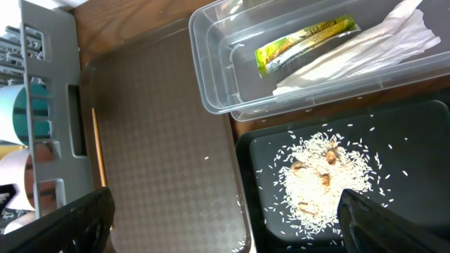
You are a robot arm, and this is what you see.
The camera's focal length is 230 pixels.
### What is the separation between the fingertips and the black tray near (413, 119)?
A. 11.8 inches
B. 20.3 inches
A. 11.8 inches

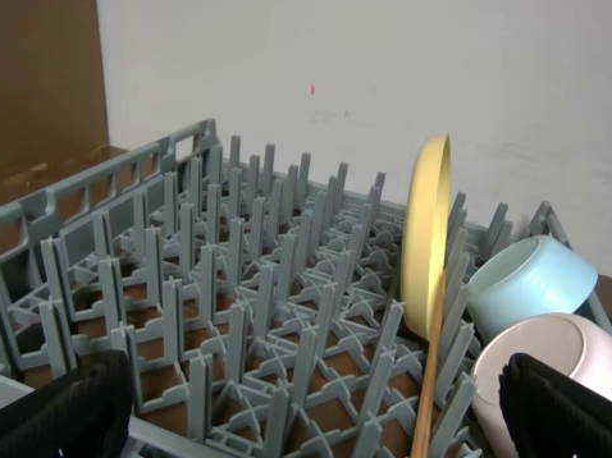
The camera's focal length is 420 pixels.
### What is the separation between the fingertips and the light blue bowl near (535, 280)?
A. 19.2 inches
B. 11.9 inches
B. 11.9 inches

